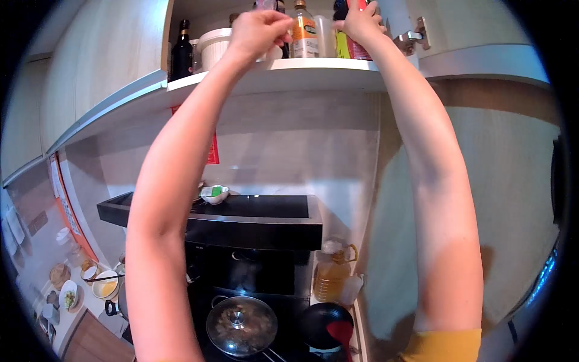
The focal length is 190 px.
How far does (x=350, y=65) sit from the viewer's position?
215mm

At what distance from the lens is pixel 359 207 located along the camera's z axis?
0.623m

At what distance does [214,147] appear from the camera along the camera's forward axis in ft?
1.931

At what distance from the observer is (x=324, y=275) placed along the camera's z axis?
2.117 ft

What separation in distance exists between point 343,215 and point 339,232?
7.7 centimetres

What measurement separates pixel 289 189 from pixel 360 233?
0.332 meters

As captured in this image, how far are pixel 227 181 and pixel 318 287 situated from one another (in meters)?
0.561

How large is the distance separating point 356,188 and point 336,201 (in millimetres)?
82

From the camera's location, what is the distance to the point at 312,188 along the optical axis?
0.617 m

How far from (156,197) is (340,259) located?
0.600 metres

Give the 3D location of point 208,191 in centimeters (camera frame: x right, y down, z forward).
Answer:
(-24.4, 3.2, 56.5)

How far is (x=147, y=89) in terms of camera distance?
0.727 ft

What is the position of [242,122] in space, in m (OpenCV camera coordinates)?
(-0.128, -0.186, 0.553)

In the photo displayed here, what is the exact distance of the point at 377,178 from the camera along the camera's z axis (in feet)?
1.813

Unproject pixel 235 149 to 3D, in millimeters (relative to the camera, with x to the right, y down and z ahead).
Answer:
(-157, -106, 591)

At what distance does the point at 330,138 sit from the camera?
1.791ft

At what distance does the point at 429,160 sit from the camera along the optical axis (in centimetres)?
13.6
